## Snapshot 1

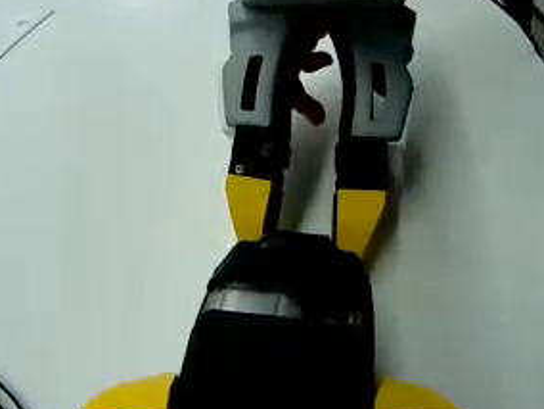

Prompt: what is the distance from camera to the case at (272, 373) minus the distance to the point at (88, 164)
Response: -16.2cm

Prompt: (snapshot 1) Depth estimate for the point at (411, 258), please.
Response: 19.0cm

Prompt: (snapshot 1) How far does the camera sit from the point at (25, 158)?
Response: 24.6cm

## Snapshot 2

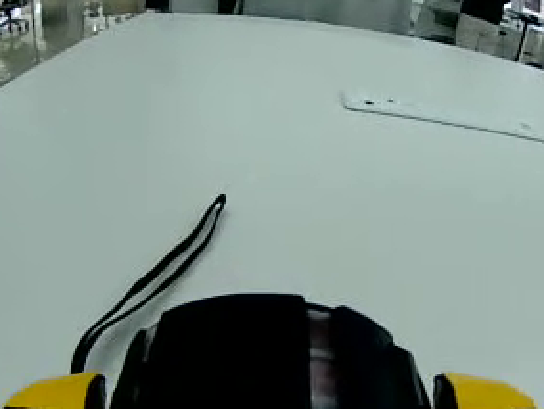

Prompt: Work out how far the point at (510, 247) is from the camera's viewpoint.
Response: 24.8cm

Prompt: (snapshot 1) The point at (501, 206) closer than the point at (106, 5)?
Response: yes

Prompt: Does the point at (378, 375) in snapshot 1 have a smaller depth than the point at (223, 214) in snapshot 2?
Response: yes

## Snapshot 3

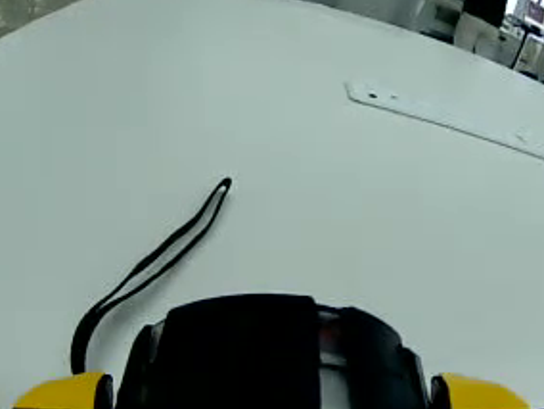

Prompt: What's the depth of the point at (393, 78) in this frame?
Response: 53.9cm

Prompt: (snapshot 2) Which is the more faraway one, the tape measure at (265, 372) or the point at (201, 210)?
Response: the point at (201, 210)

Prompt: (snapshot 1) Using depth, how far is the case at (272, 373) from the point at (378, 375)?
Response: 9.6cm

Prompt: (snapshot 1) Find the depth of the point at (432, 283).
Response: 18.1cm

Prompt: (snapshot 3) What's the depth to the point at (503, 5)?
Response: 225.4cm

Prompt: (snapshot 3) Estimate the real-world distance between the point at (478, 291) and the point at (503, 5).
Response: 290.3cm

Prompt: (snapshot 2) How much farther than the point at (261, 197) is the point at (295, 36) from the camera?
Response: 48.5cm

